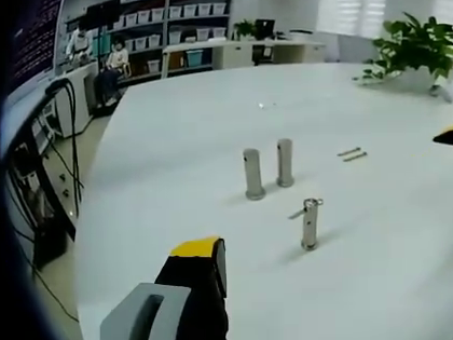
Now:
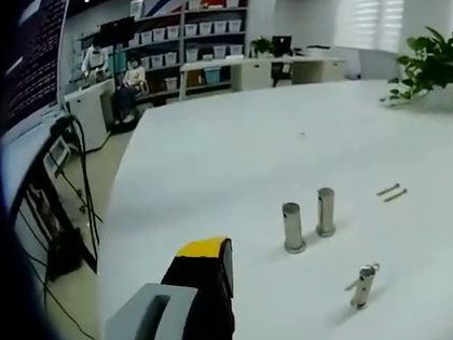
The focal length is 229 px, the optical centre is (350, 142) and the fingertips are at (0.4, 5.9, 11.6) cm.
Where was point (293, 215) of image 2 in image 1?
[253, 160]
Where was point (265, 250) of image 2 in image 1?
[227, 197]
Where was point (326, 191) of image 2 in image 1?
[284, 141]
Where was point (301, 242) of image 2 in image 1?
[260, 189]
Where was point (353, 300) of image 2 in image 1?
[303, 241]
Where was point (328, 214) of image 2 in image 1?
[286, 163]
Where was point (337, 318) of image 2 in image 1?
[286, 257]
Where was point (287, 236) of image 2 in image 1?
[248, 185]
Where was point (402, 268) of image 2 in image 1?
[354, 217]
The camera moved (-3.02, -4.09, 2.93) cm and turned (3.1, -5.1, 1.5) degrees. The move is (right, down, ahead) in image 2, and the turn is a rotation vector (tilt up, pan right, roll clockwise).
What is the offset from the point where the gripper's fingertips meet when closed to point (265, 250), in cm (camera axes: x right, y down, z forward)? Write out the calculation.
Same point in image 1: (227, 197)
Lens distortion: too large to triangulate
Depth by eye ~ 24.1 cm
Right of the camera ~ -10.2 cm
Down from the camera ~ 13.0 cm
From the fingertips = (right, down, depth) - fingertips = (-10.2, 13.0, 24.1) - (0.4, 5.9, 11.6) = (-10.6, 7.1, 12.5) cm
Would the fingertips close on that exact spot? no
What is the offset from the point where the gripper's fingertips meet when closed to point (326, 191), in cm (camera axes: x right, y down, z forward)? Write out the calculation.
Same point in image 1: (284, 141)
Lens distortion: small
With the camera's turn undone = (284, 141) rotated by (-3.1, 5.1, -1.5) degrees = (306, 155)
Disparity in y = 155 - 191 = -36 px
Pixels from centre = 155 - 142 = 13 px
Depth = (focal length * move down - pixels from centre * move ahead) / disparity = (229 * (-4.09) - 13 * 2.93) / (-36) = (-936.61 - 38.09) / (-36) = -974.7 / (-36) = 27.1 cm
Right of the camera = (x - centre x) * depth / focal length = (326 - 350) * 27.1 / 229 = -2.8 cm
Down from the camera = (y - centre y) * depth / focal length = (191 - 142) * 27.1 / 229 = 5.8 cm
From the fingertips = (right, down, depth) - fingertips = (-2.8, 5.8, 27.1) - (0.4, 5.9, 11.6) = (-3.2, -0.1, 15.5) cm
Would the fingertips close on that exact spot? no
